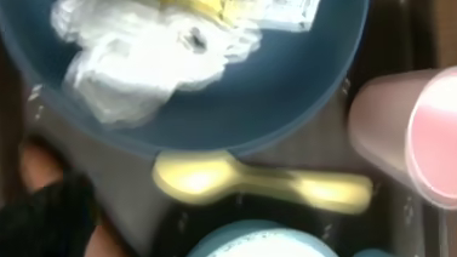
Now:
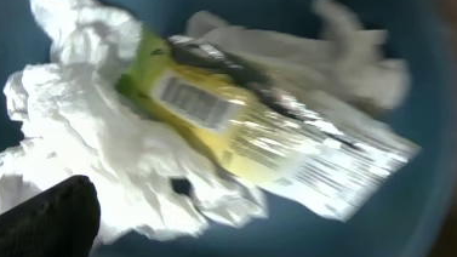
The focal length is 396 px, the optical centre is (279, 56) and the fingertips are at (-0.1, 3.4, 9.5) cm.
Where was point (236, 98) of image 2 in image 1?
out of view
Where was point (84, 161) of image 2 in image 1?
[132, 46]
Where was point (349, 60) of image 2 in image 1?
out of view
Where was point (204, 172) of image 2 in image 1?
[211, 27]
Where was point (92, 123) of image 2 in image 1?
[125, 18]
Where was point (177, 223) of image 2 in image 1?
[204, 73]
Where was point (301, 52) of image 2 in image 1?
out of view
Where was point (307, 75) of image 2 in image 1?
out of view
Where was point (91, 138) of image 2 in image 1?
[129, 29]
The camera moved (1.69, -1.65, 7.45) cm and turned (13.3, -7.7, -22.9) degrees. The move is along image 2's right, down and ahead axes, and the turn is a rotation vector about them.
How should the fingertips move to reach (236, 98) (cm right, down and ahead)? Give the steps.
In image 1: out of view, so can't triangulate
Estimated depth ~ 15.2 cm
Right of the camera = (x - centre x) * depth / focal length = (236 - 279) * 15.2 / 396 = -1.7 cm
Down from the camera = (y - centre y) * depth / focal length = (98 - 56) * 15.2 / 396 = 1.6 cm
From the fingertips = (right, down, depth) - fingertips = (-1.7, 1.6, 15.2) - (-0.1, 3.4, 9.5) = (-1.6, -1.8, 5.7) cm
If I closed now, would that point be between the fingertips? no
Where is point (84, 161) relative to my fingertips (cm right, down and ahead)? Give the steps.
In image 1: (132, 46)
Lens distortion: small
Without the rotation = (132, 46) rotated by (-13.3, 7.7, 22.9) degrees = (185, 90)
Shift in x = 185 - 84 = 101 px
Pixels from centre = 185 - 279 = -94 px
Depth = (focal length * move right - pixels from centre * move ahead) / shift = (396 * 1.69 - (-94) * 7.45) / 101 = (669.24 - (-700.3)) / 101 = 1369.54 / 101 = 13.6 cm
Right of the camera = (x - centre x) * depth / focal length = (84 - 279) * 13.6 / 396 = -6.7 cm
Down from the camera = (y - centre y) * depth / focal length = (161 - 56) * 13.6 / 396 = 3.6 cm
From the fingertips = (right, down, depth) - fingertips = (-6.7, 3.6, 13.6) - (-0.1, 3.4, 9.5) = (-6.6, 0.2, 4.1) cm
If I closed now, would that point be between the fingertips? no
